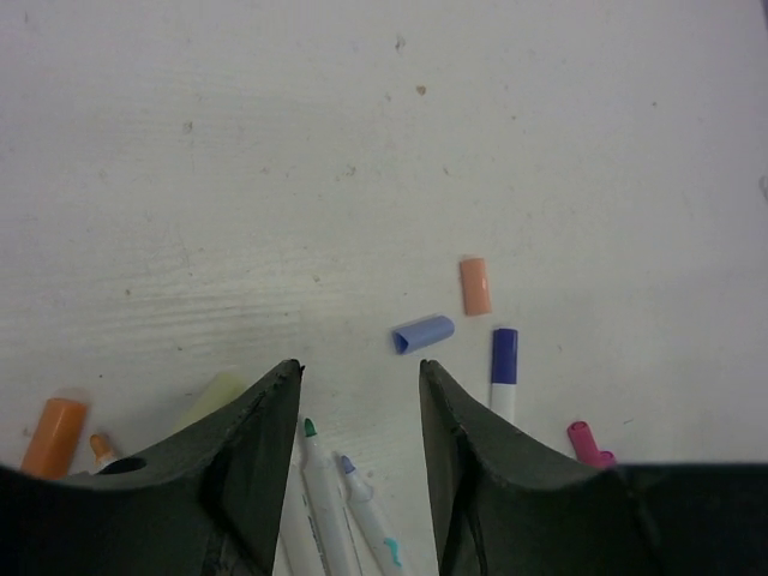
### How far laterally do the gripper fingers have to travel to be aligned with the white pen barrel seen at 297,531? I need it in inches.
1.2 inches to the left.

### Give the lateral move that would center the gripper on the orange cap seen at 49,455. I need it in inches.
4.0 inches to the left.

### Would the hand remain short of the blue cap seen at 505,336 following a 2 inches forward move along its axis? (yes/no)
Yes.

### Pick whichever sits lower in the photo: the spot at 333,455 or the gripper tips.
The spot at 333,455.

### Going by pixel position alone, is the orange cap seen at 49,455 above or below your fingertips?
Below.

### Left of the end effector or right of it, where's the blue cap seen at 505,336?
Right.

